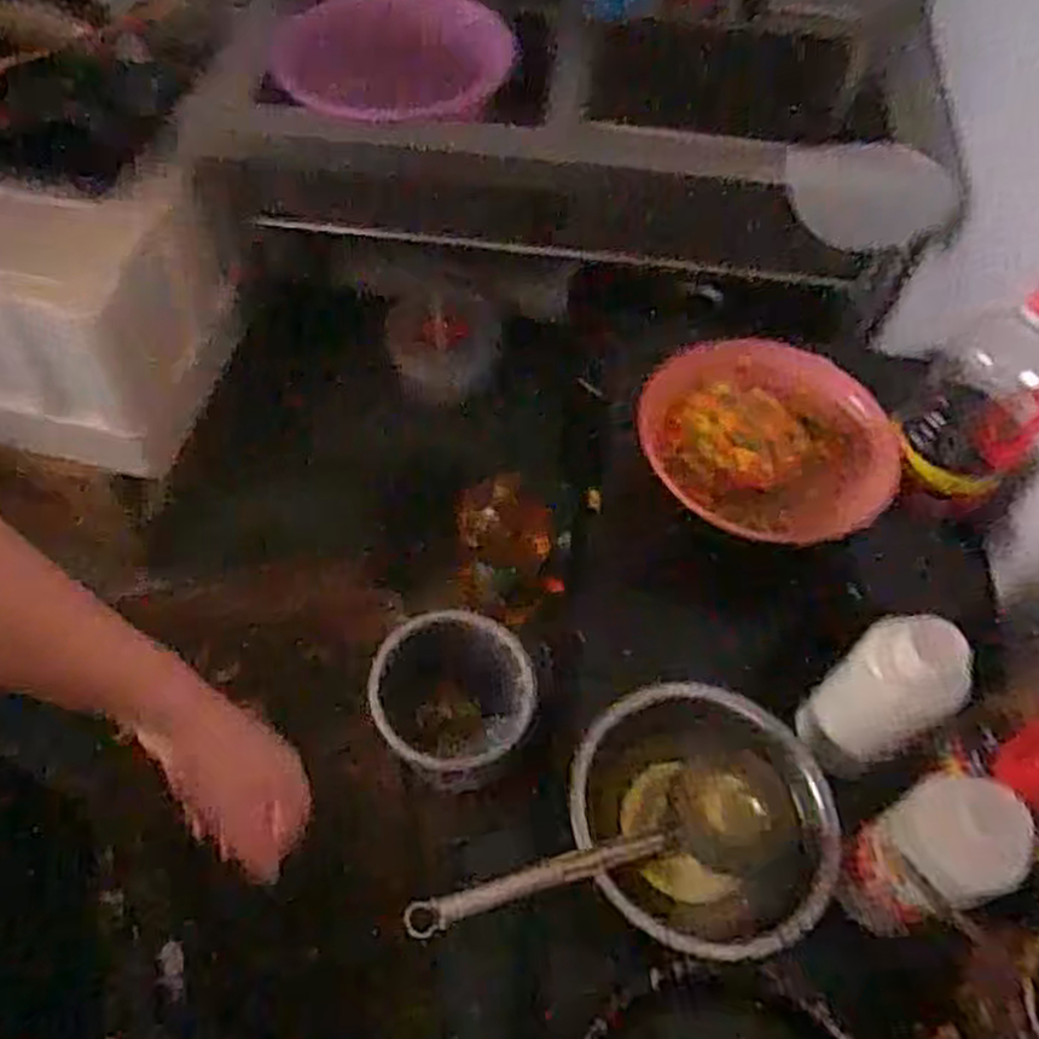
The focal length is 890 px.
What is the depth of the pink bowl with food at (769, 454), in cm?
91.3
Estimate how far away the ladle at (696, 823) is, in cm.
66.2
